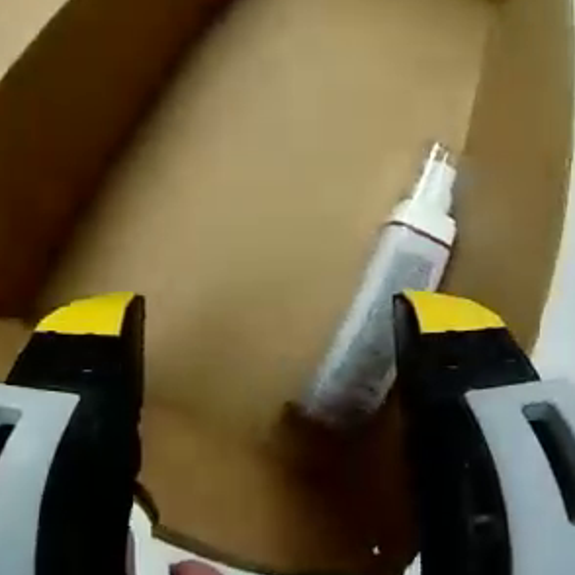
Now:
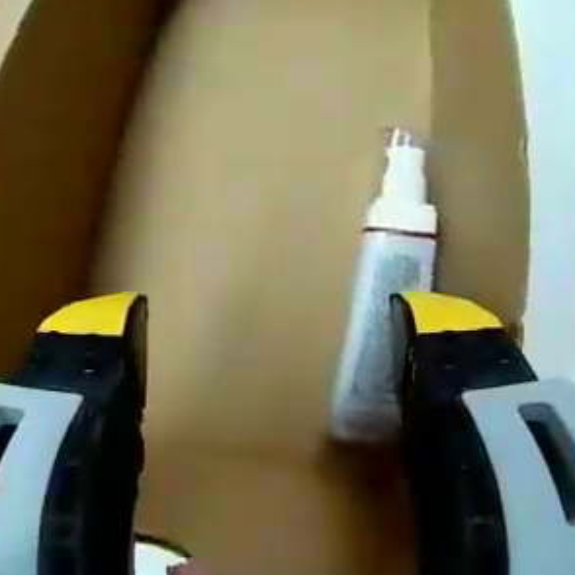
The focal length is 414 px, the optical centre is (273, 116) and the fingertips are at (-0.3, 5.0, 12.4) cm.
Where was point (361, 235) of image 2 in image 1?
[384, 228]
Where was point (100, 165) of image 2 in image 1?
[144, 97]
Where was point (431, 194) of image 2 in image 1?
[454, 209]
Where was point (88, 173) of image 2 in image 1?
[133, 100]
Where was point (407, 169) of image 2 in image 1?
[439, 182]
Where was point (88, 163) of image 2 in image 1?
[137, 90]
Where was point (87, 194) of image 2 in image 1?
[123, 120]
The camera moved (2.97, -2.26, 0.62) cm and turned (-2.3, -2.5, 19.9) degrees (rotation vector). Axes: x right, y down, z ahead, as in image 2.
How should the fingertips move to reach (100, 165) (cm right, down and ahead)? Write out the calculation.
In image 1: (144, 97)
Lens distortion: too large to triangulate
Depth ≈ 17.6 cm
Right of the camera ≈ -7.9 cm
Down from the camera ≈ 2.2 cm
Offset = (right, down, depth) − fingertips = (-7.9, 2.2, 17.6) − (-0.3, 5.0, 12.4) = (-7.6, -2.8, 5.2) cm
Would the fingertips close on that exact spot? no
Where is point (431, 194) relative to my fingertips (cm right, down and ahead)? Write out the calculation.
In image 1: (454, 209)
Lens distortion: too large to triangulate
Depth ≈ 16.2 cm
Right of the camera ≈ 6.6 cm
Down from the camera ≈ 3.3 cm
Offset = (right, down, depth) − fingertips = (6.6, 3.3, 16.2) − (-0.3, 5.0, 12.4) = (6.9, -1.7, 3.8) cm
Would the fingertips close on that exact spot? no
